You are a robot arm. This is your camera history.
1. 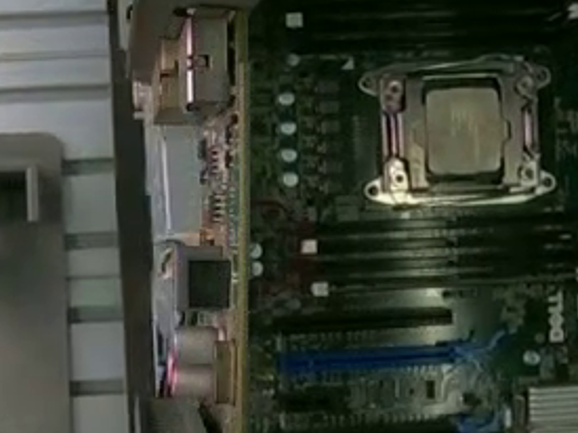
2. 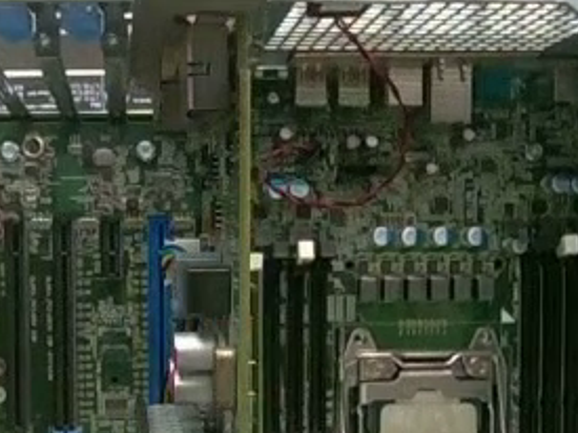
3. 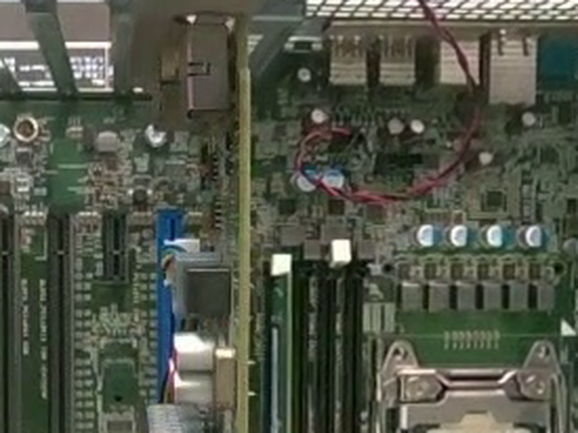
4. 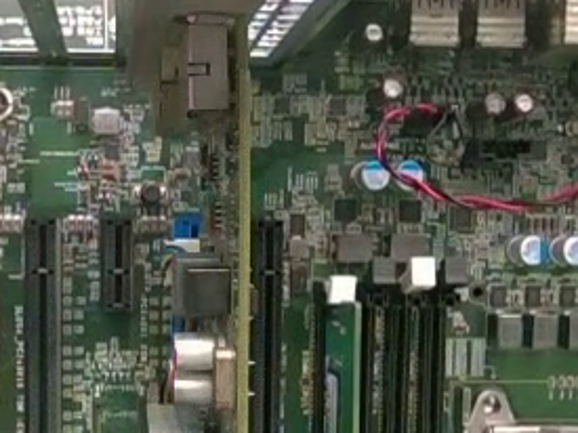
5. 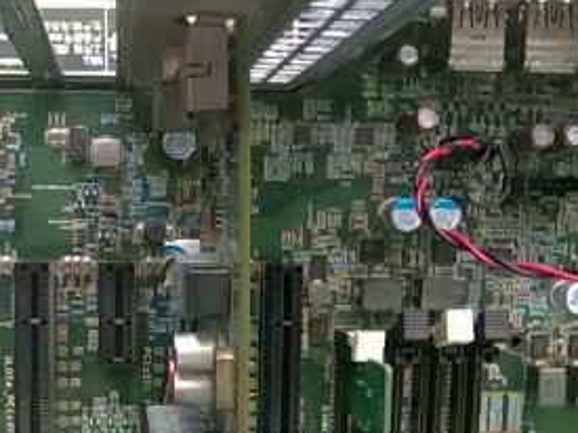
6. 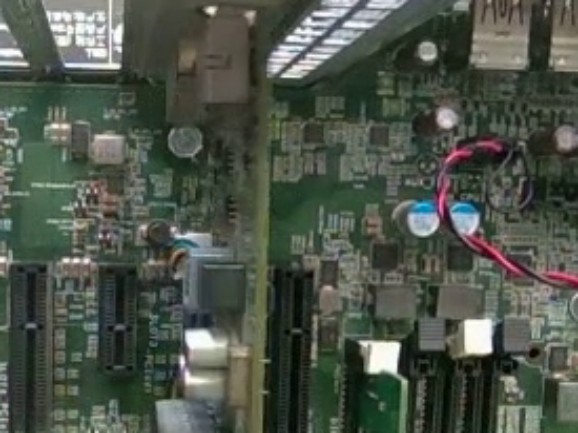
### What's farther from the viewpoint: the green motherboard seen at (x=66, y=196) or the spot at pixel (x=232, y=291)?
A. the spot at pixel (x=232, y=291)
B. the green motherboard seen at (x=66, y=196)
B.

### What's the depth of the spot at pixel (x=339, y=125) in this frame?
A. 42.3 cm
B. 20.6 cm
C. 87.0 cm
B.

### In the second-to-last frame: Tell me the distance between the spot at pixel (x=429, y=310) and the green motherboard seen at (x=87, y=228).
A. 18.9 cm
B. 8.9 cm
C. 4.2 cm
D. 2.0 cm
B.

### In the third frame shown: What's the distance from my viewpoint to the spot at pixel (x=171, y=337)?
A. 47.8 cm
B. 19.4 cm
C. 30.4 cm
C.

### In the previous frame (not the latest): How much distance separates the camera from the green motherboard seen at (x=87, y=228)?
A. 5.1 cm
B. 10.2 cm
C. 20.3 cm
C.

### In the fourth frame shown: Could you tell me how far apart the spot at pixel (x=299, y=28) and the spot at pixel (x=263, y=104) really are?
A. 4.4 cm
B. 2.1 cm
A.

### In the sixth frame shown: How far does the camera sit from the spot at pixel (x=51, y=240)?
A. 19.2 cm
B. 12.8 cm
A.

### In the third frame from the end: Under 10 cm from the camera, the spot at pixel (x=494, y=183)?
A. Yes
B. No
B.

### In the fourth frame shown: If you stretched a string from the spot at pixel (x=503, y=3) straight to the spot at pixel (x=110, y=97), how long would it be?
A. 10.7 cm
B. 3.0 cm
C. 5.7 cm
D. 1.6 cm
A.

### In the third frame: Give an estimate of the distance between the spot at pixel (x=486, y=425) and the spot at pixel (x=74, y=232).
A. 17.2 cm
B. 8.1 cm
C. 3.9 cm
A.

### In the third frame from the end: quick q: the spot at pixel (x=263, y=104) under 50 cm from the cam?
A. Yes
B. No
A.

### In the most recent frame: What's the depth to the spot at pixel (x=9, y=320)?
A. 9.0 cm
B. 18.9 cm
B.

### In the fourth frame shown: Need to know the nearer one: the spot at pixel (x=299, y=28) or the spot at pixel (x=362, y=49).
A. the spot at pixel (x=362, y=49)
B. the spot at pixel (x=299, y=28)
B.

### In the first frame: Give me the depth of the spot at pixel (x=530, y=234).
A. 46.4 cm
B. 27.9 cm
A.

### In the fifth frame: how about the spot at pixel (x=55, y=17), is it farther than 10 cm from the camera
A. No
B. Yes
B.

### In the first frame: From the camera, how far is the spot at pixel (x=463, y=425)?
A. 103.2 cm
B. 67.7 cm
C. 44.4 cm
C.

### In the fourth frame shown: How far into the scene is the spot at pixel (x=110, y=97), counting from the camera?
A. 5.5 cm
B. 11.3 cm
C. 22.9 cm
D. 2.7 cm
C.

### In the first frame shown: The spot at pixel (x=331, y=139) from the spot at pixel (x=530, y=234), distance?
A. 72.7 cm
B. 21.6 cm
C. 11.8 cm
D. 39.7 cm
C.

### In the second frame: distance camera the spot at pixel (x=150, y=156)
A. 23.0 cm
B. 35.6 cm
B.

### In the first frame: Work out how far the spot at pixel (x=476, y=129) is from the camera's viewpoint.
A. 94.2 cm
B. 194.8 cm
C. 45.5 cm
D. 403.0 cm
C.

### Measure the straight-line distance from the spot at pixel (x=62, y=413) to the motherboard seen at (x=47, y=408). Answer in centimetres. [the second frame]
0.8 cm

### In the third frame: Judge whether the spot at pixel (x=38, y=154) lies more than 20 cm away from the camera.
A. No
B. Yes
B.

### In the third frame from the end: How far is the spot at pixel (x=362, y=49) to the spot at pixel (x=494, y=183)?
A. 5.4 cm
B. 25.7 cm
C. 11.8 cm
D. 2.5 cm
A.

